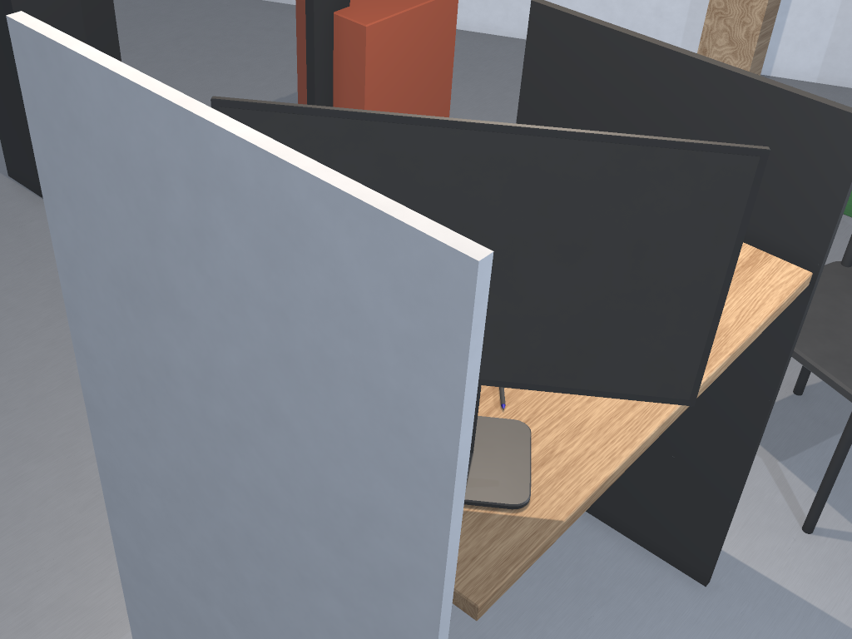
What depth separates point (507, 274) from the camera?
49.19 inches

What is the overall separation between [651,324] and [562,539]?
4.468 ft

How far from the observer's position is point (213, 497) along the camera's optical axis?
1.40 m

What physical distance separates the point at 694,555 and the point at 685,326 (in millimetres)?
1302

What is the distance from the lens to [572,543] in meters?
2.52

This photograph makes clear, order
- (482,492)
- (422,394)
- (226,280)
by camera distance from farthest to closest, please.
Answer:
(482,492)
(226,280)
(422,394)

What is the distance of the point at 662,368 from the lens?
131.8 centimetres

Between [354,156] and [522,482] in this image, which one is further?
[522,482]

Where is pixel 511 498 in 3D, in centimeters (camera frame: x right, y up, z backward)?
(11.6, -24.3, -139.2)

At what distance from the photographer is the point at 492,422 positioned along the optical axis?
4.946ft

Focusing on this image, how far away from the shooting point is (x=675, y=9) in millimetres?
4685

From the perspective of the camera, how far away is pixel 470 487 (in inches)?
55.30

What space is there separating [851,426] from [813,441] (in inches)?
20.20

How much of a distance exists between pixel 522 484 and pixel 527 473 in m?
0.02

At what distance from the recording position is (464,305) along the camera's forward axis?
0.88 metres

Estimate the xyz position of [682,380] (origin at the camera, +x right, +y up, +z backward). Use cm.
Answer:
(33.2, -7.9, -132.8)

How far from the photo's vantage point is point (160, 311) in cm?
125.8

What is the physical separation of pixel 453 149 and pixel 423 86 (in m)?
2.38

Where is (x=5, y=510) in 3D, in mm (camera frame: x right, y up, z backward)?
(-1024, -465, -2500)

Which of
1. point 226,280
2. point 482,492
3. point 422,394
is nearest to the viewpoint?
point 422,394

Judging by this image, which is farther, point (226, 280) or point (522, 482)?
point (522, 482)

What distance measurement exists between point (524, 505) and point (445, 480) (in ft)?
1.31

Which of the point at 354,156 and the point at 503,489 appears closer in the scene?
the point at 354,156
